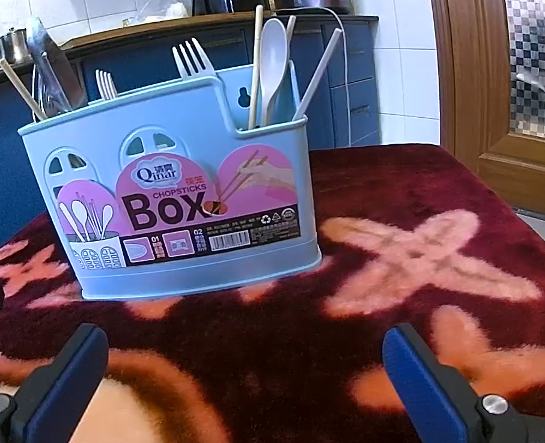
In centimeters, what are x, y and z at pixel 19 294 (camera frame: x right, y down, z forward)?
(-22.5, 6.6, 26.8)

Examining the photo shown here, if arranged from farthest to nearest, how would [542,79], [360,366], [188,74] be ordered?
[542,79], [188,74], [360,366]

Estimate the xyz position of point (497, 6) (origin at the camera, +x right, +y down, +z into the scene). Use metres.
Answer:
(0.864, -0.801, 1.017)

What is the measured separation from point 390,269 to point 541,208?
4.714 ft

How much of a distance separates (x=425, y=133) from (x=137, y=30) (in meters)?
1.260

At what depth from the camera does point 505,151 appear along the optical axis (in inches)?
50.01

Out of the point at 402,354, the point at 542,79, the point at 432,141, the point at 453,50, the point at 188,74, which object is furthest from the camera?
the point at 432,141

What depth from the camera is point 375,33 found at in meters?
1.411

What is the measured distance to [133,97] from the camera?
0.193m

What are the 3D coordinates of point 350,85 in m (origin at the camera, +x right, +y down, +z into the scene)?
(0.308, -0.529, 1.346)

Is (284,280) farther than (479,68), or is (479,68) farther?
(479,68)

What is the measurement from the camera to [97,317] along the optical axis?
0.226 meters

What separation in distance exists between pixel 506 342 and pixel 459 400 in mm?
114

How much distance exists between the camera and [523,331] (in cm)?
15.9

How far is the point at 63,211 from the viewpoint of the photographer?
8.84 inches

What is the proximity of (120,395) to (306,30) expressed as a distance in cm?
119.0

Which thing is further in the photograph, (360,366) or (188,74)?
(188,74)

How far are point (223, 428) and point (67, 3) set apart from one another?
131.9 centimetres

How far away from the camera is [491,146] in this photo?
1305mm

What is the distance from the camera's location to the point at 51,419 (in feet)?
0.217

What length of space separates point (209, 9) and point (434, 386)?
1.288 m

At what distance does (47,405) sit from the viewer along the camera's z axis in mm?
66

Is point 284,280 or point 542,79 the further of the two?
point 542,79
